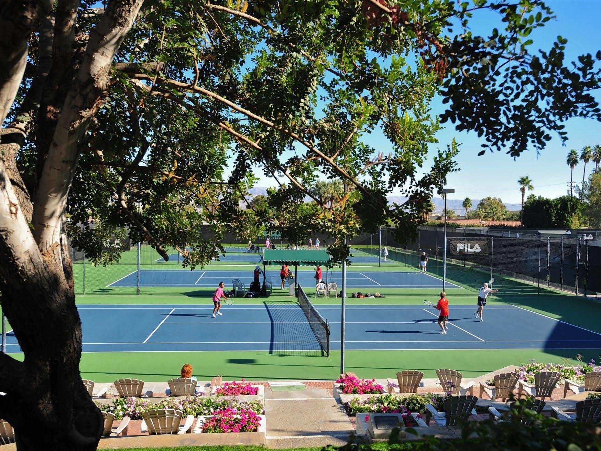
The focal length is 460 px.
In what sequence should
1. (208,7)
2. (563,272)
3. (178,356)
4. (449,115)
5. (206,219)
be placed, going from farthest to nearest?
(563,272) > (178,356) > (206,219) > (208,7) > (449,115)

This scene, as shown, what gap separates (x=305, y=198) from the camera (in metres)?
9.11

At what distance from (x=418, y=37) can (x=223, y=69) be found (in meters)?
5.41

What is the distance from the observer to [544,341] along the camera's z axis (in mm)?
18923

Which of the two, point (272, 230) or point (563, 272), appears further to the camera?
point (563, 272)

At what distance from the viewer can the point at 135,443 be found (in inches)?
327

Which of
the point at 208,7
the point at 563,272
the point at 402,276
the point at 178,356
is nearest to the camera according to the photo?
the point at 208,7

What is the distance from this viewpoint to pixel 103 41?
4.07 metres

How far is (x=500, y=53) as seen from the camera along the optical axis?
171 inches

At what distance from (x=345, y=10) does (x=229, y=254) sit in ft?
157

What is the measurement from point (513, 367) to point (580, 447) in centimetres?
1423

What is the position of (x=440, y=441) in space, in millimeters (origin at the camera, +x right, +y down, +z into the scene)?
(822, 1272, 2750)

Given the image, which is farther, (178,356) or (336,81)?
(178,356)

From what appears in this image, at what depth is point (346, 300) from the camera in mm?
26856

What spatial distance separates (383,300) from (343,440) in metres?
18.5

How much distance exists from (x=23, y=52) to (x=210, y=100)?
4509mm

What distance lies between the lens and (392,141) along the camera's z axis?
7.98 meters

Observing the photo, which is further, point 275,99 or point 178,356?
point 178,356

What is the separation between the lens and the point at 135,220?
8.05 m

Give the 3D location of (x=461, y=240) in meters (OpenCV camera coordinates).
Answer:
(11.96, 1.13, 34.83)

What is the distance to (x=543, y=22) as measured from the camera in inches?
159

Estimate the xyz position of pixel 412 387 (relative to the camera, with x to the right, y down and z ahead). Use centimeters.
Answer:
(289, 420, 1209)

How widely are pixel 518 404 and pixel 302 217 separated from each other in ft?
16.7
